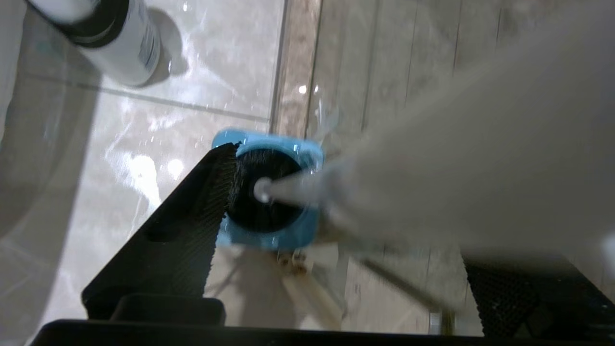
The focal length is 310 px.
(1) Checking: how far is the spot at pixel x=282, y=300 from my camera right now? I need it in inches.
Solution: 18.1 in
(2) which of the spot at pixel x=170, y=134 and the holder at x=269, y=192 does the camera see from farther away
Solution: the spot at pixel x=170, y=134
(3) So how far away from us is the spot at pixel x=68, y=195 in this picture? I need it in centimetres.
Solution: 39.9 cm
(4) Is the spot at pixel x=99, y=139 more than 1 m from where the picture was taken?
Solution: no
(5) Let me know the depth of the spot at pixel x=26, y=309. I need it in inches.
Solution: 14.6 in
